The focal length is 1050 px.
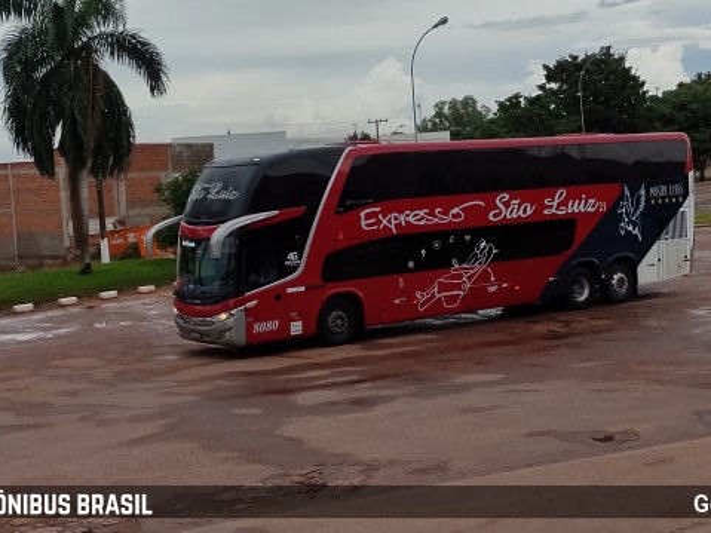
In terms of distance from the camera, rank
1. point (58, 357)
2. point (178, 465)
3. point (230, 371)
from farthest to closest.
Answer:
1. point (58, 357)
2. point (230, 371)
3. point (178, 465)

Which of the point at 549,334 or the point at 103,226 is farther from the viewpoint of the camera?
the point at 103,226

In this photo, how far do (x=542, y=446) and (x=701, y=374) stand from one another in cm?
455

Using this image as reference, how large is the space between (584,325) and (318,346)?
5146mm

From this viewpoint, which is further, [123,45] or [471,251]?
[123,45]

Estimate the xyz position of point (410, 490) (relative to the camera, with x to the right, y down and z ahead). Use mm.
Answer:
(466, 1899, 8926)

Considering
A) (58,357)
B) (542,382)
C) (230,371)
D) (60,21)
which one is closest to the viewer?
(542,382)

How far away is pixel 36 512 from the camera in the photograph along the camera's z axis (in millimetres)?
9248

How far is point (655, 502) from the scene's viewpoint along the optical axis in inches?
310

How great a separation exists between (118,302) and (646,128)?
5360 centimetres

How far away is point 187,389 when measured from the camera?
51.9ft

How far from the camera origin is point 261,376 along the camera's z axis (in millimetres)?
16738

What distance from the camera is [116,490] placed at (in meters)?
9.68

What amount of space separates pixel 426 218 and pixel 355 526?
13.1 meters

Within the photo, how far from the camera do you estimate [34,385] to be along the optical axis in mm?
17420

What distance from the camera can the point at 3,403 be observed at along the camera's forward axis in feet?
51.6

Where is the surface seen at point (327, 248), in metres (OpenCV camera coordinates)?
(-0.52, -0.33, 19.54)

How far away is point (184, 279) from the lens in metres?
19.7

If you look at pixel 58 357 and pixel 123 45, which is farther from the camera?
pixel 123 45

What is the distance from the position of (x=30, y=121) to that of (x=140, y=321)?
1148cm

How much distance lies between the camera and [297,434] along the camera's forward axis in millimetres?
11751

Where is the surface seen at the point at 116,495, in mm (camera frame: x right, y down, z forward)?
(-2133, 2043, 9534)

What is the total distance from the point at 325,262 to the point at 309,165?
5.91ft
